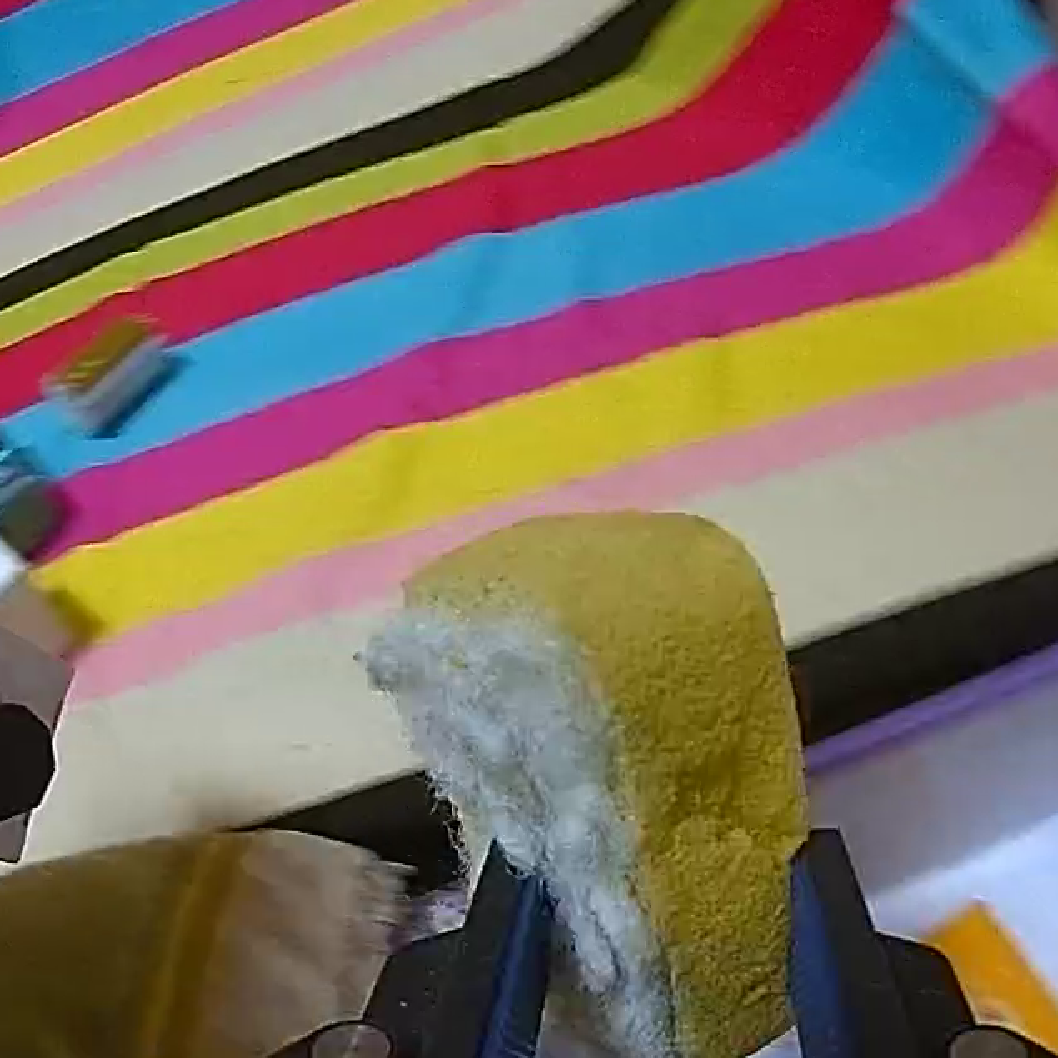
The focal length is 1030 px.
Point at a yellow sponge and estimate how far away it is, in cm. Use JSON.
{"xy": [590, 680], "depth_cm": 9.6}
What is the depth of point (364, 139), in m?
0.48
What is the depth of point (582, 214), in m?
0.41
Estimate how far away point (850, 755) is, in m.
0.24
